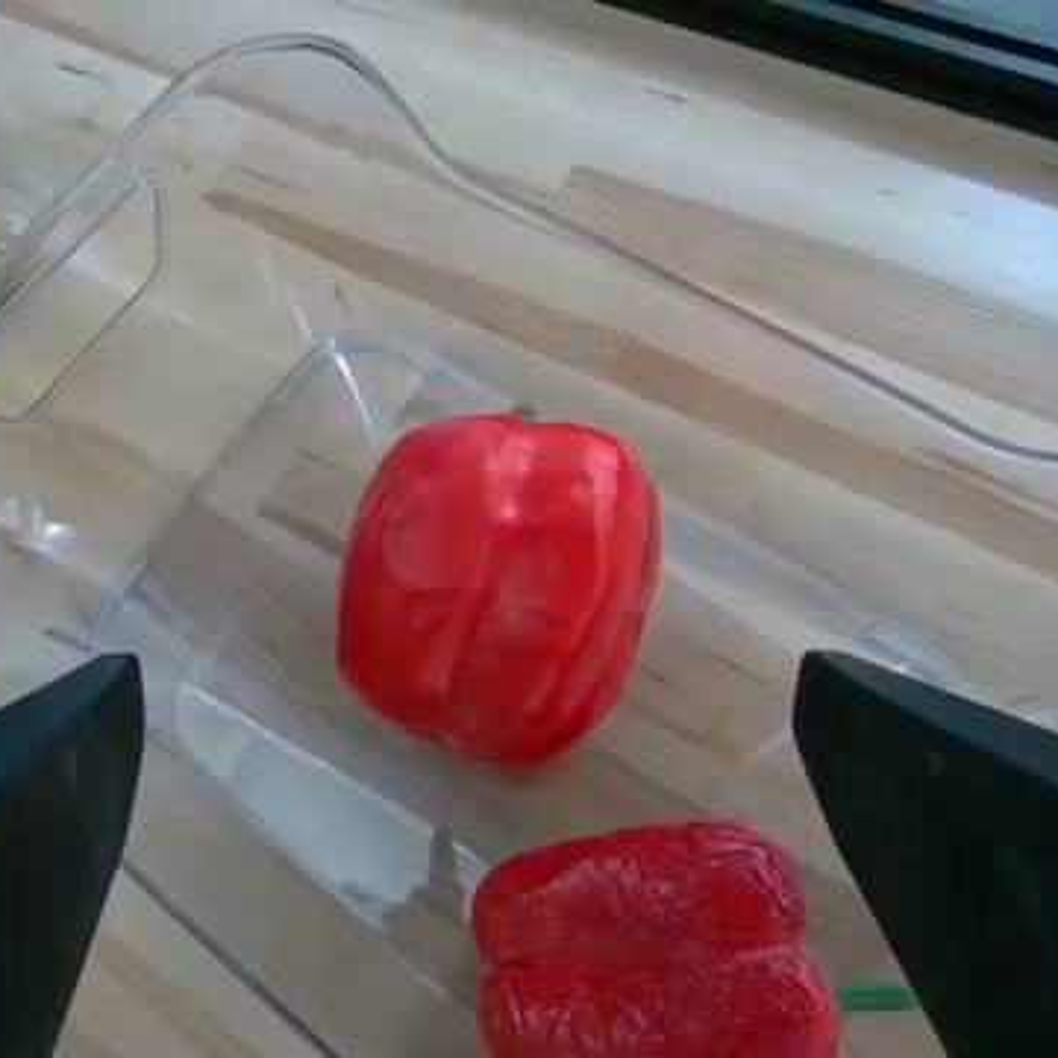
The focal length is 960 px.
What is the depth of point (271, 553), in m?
0.295
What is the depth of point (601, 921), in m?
0.197
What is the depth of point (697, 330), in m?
0.302
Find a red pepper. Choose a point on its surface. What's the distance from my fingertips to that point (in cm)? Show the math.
Where the fingertips would meet: at (493, 697), depth ≈ 10.9 cm
Red pepper: at (504, 559), depth ≈ 20.8 cm
Forward = object depth - fingertip depth = 20.8 - 10.9 = 9.9 cm
Right of the fingertips ≈ 1.2 cm
Down from the fingertips ≈ -1.3 cm
Total distance = √(forward² + right² + down²) = √(9.9² + 1.2² + (-1.3)²) = 10.1 cm
